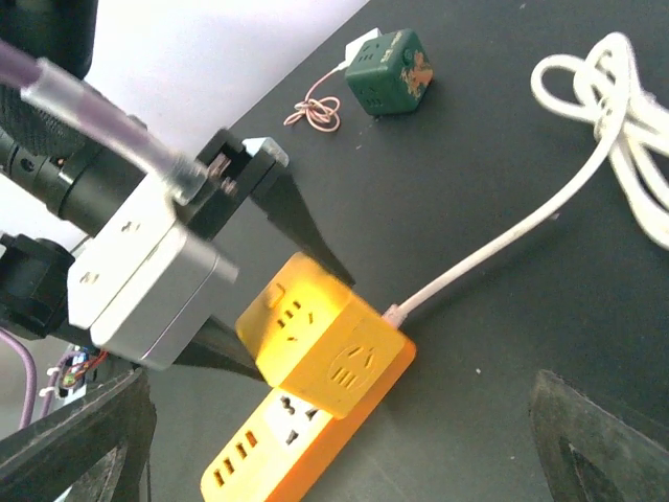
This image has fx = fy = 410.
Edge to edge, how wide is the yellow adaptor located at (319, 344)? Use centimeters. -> 8.1
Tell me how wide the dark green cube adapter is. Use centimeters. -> 7.7
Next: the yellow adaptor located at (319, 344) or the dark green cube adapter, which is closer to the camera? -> yellow adaptor
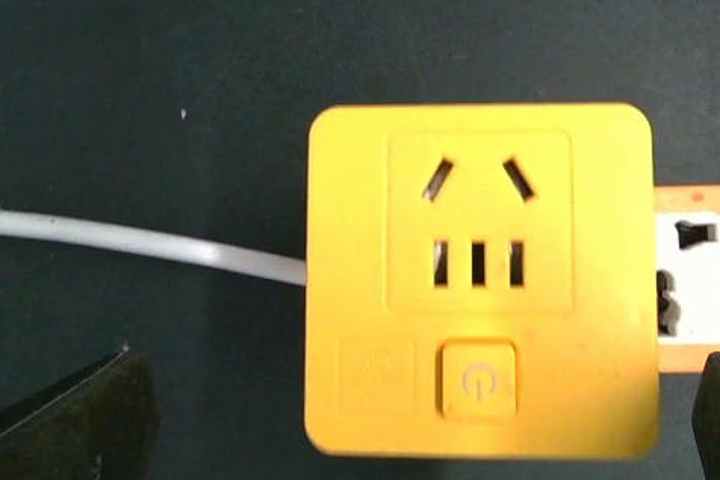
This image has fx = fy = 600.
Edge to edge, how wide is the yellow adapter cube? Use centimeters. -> 5.8
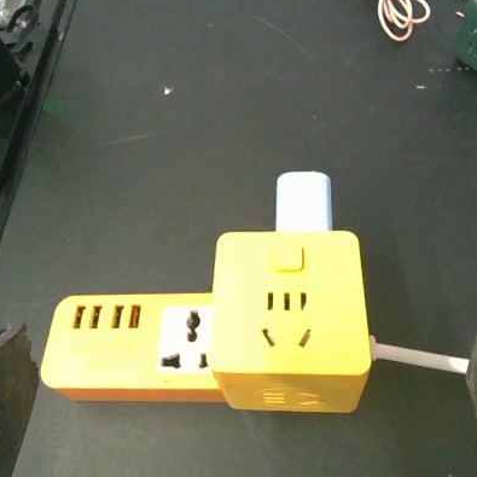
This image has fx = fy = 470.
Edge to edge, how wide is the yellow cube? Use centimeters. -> 5.7
